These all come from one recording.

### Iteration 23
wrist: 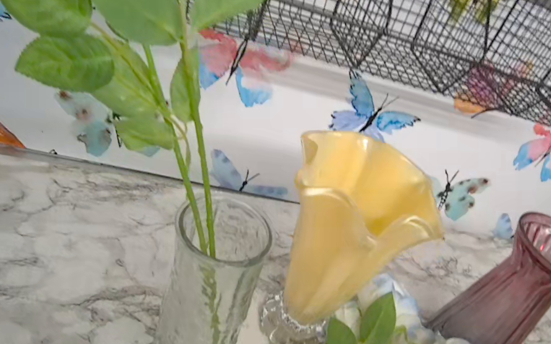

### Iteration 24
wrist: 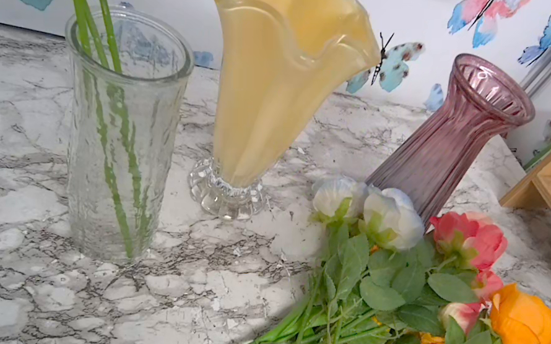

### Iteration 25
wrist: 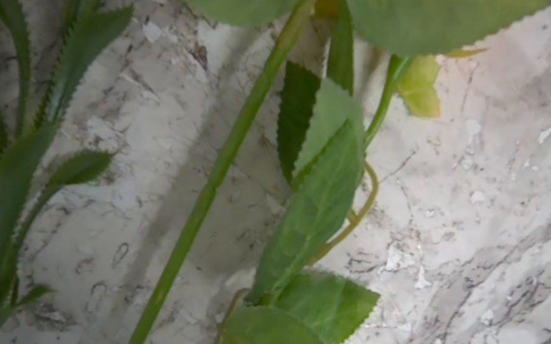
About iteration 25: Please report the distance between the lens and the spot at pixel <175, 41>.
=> Approximately 0.158 meters.
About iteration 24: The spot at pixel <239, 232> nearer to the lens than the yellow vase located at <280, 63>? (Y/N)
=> N
